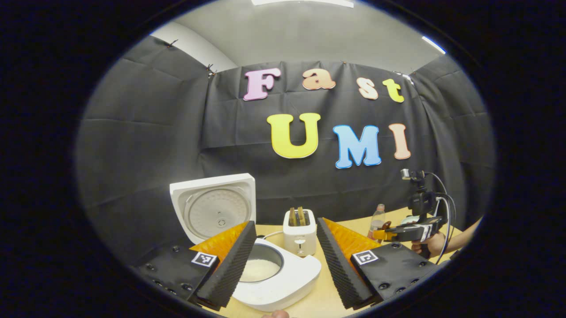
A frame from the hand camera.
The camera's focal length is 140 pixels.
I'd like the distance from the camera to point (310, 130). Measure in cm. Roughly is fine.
About 90 centimeters
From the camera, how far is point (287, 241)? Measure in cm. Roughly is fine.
About 49 centimeters
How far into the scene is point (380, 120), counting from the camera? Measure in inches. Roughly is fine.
About 33 inches
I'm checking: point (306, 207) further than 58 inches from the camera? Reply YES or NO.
NO
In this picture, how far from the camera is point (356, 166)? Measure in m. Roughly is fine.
About 0.88 meters
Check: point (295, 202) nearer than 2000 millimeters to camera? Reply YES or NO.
YES
